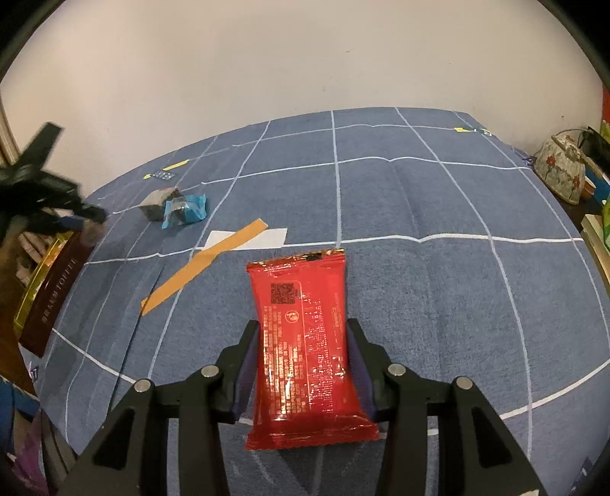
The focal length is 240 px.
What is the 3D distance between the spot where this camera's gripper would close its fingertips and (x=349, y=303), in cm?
3.2

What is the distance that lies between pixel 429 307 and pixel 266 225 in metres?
0.14

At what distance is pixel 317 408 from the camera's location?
0.283 ft

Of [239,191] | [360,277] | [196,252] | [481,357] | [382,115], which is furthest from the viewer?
[382,115]

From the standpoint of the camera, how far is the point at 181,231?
0.23 metres

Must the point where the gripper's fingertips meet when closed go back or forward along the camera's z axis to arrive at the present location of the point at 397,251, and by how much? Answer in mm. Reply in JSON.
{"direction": "forward", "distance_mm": 24}

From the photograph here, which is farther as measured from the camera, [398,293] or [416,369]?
[398,293]

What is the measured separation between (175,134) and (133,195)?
0.20 m

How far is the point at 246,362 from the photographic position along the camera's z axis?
84 millimetres

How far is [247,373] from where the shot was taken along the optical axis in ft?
0.27

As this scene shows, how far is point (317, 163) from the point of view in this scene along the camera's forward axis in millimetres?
255

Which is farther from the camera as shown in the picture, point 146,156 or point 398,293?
point 146,156

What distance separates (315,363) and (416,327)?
62 mm

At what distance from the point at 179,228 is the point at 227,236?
7.6 cm

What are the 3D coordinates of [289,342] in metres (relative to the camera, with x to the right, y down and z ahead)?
(-0.005, 0.036, 0.105)

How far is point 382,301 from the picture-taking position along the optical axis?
0.13 meters

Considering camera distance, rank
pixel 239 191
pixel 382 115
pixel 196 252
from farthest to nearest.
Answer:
pixel 382 115
pixel 239 191
pixel 196 252

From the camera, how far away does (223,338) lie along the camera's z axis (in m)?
0.14

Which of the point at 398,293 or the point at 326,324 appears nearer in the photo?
the point at 326,324

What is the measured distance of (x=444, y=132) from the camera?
0.875ft

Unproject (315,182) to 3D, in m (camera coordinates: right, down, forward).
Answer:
(0.016, -0.082, 0.228)

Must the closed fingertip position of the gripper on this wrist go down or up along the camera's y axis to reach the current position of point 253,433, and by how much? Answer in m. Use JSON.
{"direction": "down", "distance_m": 0.038}

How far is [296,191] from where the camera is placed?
0.23 m

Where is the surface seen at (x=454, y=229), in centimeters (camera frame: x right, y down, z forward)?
(12.0, -2.7, 15.3)

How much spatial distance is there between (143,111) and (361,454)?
0.70m

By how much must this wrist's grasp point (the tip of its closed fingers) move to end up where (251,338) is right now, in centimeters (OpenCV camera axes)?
(-2.2, -0.4, -3.2)

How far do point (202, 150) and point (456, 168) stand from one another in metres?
0.44
